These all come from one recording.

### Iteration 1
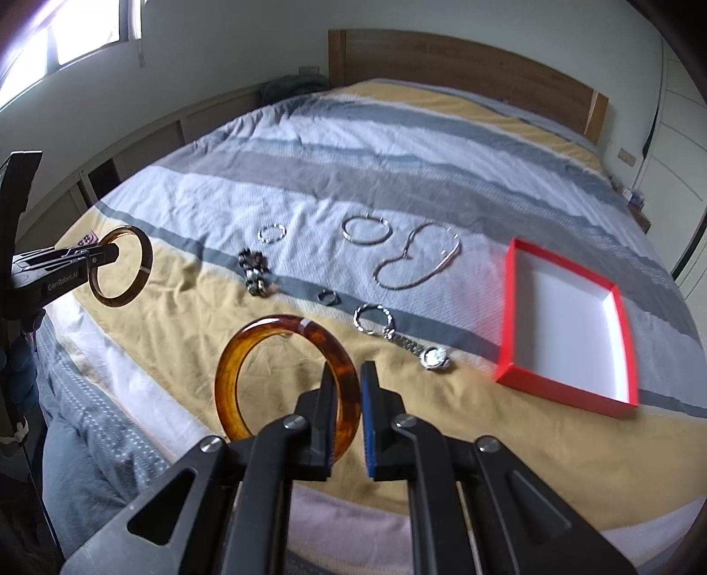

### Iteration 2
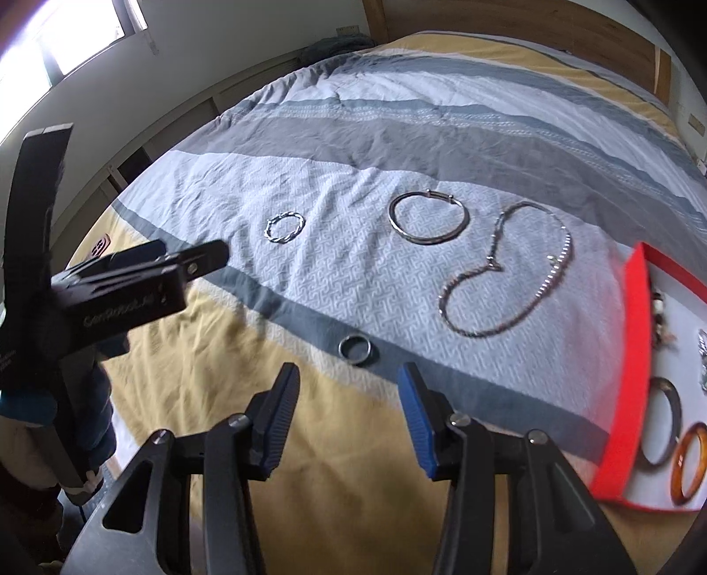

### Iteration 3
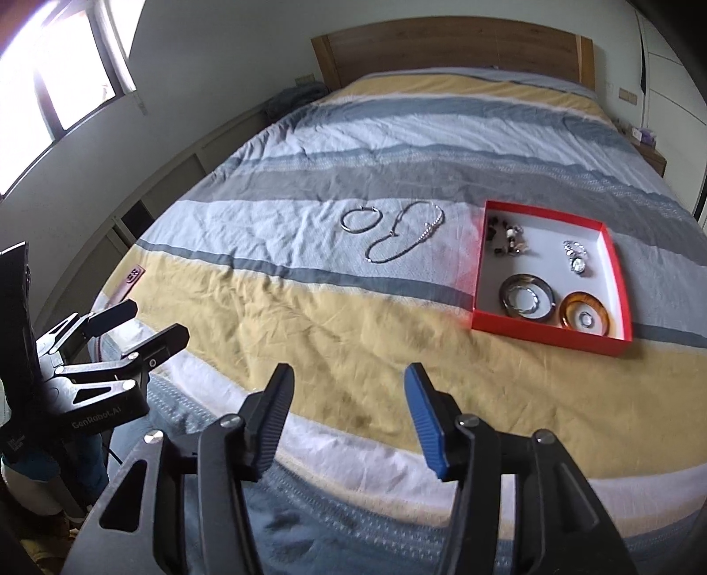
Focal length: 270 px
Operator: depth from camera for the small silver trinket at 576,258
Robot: Around 284 mm
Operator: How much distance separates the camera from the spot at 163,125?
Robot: Around 1009 mm
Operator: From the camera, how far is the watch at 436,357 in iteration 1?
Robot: Around 246 mm
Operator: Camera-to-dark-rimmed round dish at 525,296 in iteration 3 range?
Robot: Around 283 mm
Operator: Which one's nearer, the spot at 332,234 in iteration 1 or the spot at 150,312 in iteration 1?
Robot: The spot at 150,312 in iteration 1
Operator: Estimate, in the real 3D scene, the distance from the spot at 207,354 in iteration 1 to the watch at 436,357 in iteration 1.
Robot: Around 229 mm
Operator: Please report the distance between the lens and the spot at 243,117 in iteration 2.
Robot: Around 550 mm
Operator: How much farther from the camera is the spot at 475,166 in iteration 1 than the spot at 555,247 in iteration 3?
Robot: 258 mm
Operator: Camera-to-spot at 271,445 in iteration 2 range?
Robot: Around 75 mm
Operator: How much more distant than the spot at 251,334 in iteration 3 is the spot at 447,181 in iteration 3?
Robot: Around 112 mm
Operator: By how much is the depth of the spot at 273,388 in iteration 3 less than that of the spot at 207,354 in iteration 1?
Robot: 147 mm
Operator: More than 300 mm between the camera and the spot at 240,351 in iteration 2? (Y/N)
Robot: N
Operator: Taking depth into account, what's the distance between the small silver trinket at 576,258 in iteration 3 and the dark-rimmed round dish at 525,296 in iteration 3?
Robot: Around 121 mm
